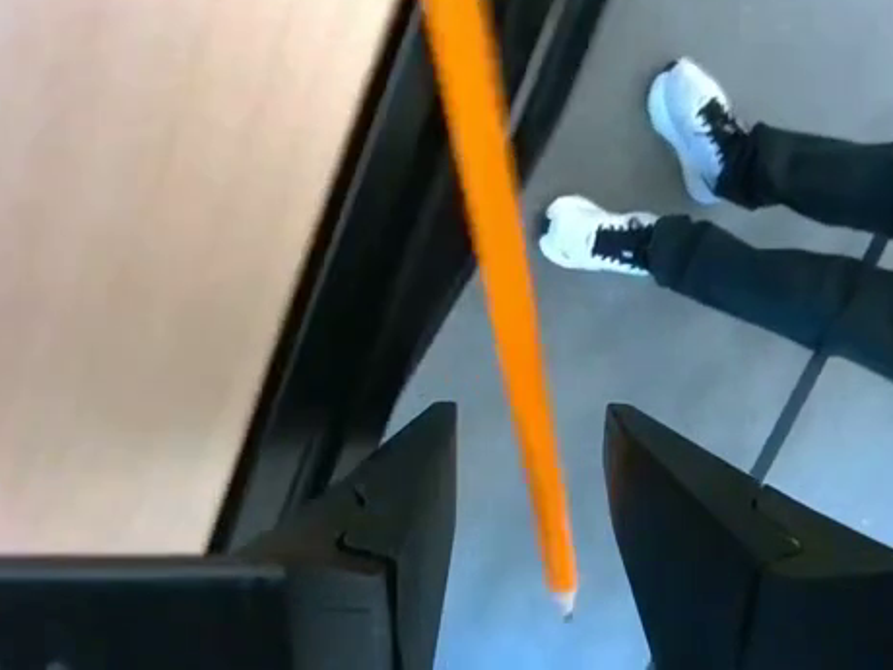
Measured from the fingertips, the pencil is 6.9 cm away.
